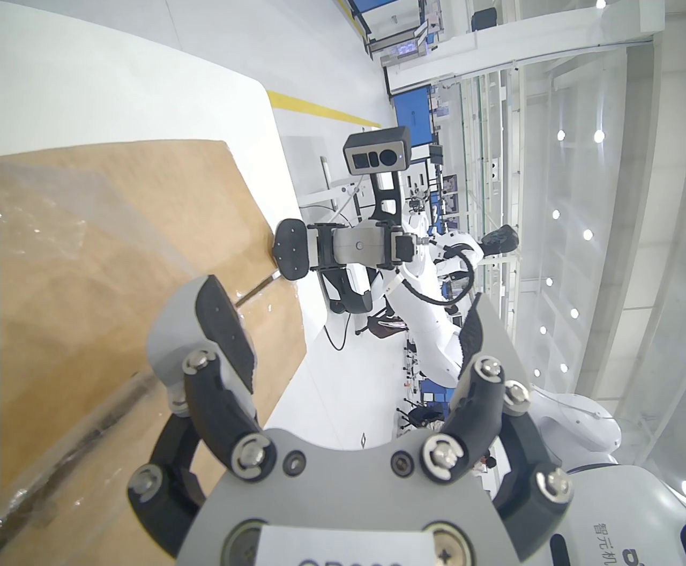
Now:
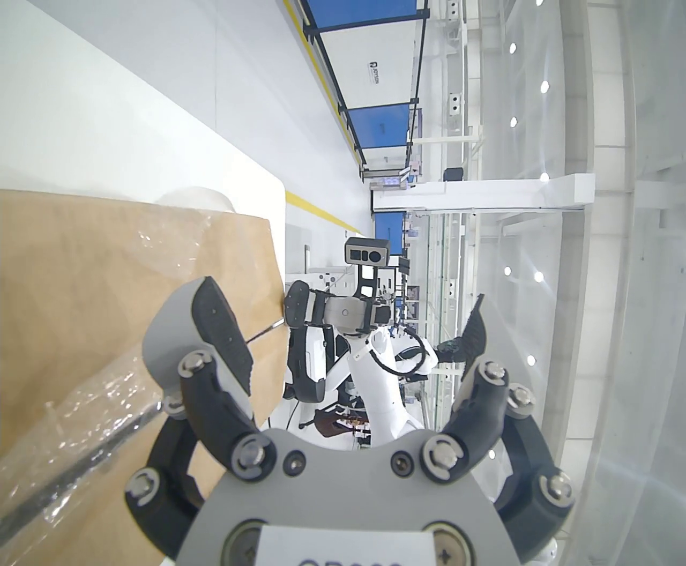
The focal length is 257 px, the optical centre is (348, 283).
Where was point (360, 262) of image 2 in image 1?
[370, 170]
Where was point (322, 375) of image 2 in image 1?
[367, 287]
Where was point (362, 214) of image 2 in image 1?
[378, 102]
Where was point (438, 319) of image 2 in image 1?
[481, 207]
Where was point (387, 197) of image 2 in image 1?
[405, 71]
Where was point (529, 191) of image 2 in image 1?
[583, 25]
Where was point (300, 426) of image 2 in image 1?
[356, 333]
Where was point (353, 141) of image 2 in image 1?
[349, 6]
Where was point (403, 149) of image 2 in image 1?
[414, 0]
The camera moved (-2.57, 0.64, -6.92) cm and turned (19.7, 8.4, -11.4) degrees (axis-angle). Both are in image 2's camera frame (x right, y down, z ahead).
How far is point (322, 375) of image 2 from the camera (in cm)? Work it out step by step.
Match in image 1: (367, 287)
Lens distortion: small
With the camera's turn undone = (367, 287) rotated by (-19.7, -8.4, 11.4) degrees = (319, 379)
Disparity in y = 379 − 375 = 4 px, too small to triangulate
Estimated depth ≈ 202.0 cm
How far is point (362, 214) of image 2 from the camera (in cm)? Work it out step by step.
Match in image 1: (378, 102)
Lens distortion: small
With the camera's turn undone = (378, 102) rotated by (-19.7, -8.4, 11.4) degrees = (360, 217)
Disparity in y = 217 − 214 = 3 px, too small to triangulate
Estimated depth ≈ 554.8 cm
